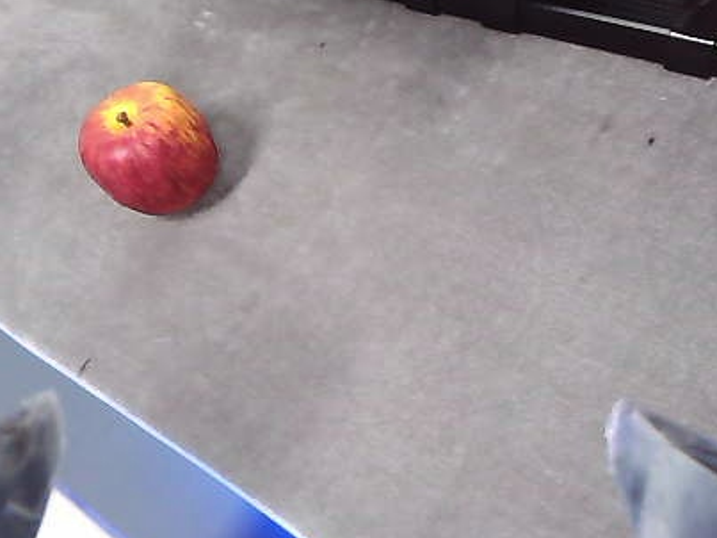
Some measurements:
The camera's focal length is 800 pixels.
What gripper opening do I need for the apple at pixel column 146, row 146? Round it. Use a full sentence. The true width of the apple at pixel column 146, row 146 is 8 cm.
